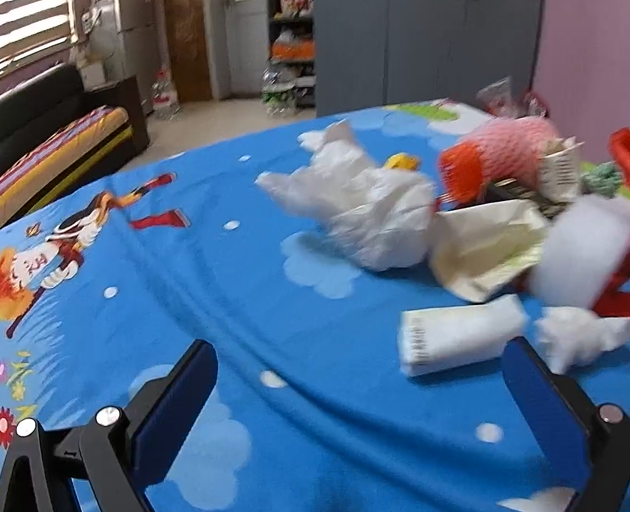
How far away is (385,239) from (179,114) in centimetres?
311.0

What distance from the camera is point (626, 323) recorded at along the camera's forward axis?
0.14 metres

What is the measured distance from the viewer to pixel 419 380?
0.18 m

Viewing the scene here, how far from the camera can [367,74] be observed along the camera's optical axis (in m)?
1.68

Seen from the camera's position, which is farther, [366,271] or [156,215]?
[156,215]

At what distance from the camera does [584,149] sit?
883mm

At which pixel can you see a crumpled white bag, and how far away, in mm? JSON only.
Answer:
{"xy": [368, 208], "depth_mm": 226}

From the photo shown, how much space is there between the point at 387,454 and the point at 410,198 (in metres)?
0.16

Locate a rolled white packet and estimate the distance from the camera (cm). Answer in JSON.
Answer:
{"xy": [458, 334], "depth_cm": 17.3}

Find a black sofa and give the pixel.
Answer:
(21, 130)

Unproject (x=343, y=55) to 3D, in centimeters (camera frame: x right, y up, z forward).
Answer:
(12.4, 108.5, 163.8)

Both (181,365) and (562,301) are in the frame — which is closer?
(181,365)

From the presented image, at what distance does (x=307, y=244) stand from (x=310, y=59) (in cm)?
235.0

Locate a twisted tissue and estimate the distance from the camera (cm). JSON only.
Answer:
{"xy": [581, 337], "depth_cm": 15.3}

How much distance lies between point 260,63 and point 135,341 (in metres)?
3.27

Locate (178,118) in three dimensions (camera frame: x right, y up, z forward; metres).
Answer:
(-1.223, 1.172, 2.679)

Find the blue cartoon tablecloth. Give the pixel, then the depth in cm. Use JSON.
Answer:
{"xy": [149, 303], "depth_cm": 24.4}

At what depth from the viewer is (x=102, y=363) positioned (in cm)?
20.3

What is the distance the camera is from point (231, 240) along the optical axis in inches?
11.70

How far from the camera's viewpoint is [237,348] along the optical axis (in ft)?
0.68

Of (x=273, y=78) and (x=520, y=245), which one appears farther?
(x=273, y=78)

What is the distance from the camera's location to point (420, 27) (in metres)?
1.42

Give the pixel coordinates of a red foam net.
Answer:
[463,172]
